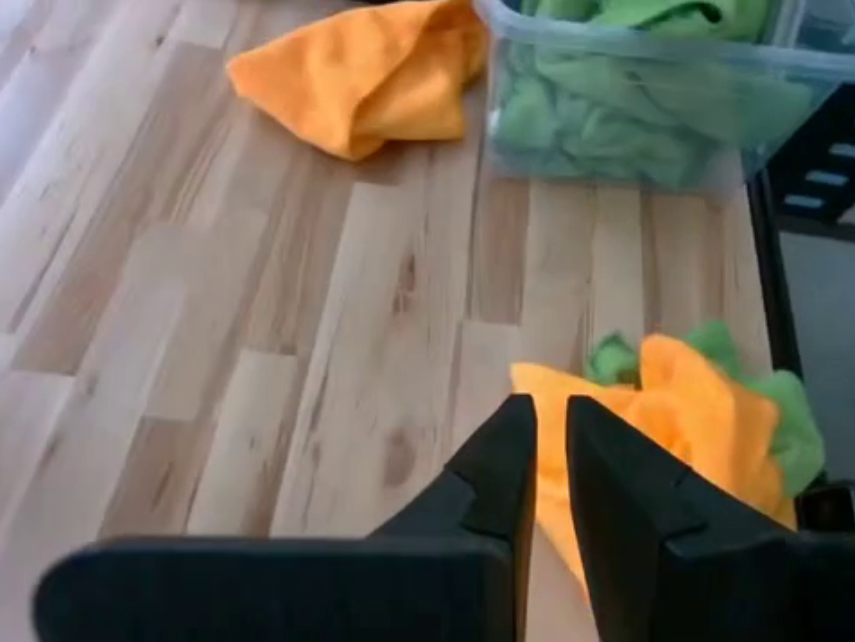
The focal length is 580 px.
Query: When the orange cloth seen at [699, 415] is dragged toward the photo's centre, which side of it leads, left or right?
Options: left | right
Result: left
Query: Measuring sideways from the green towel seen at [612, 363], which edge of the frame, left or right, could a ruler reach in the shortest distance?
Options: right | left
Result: right
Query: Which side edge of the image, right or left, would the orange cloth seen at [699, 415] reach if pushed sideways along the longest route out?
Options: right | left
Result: left
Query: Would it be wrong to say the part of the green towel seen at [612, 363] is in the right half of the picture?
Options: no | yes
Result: no
